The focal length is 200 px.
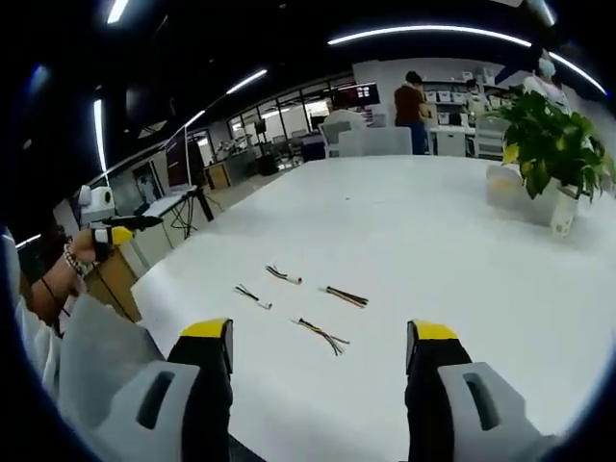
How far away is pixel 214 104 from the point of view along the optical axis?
170.48 inches

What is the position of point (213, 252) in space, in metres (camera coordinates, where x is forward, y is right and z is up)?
(0.498, -0.276, -0.047)

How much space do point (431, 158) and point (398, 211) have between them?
606mm

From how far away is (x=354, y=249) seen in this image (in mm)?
380

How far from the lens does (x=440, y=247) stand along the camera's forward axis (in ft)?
1.050

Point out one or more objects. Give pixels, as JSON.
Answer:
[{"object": "leafy green plant", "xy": [553, 140]}, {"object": "white pot", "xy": [525, 197]}]

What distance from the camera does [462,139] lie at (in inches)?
76.30

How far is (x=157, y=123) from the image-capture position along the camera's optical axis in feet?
11.729

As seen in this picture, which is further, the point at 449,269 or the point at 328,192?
the point at 328,192

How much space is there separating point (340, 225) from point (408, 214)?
165 mm

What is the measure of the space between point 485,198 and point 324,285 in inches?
19.84

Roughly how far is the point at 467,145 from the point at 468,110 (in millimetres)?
1540

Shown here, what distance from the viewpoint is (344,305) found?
27.4 centimetres

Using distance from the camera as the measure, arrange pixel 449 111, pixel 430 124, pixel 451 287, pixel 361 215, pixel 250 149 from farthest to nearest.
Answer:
1. pixel 250 149
2. pixel 449 111
3. pixel 430 124
4. pixel 361 215
5. pixel 451 287

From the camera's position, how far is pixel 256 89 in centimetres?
476.8

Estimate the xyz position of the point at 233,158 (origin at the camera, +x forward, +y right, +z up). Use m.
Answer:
(4.558, -2.063, 1.926)

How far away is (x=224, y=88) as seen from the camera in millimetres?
3882

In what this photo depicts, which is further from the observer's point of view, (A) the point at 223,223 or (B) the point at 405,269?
(A) the point at 223,223
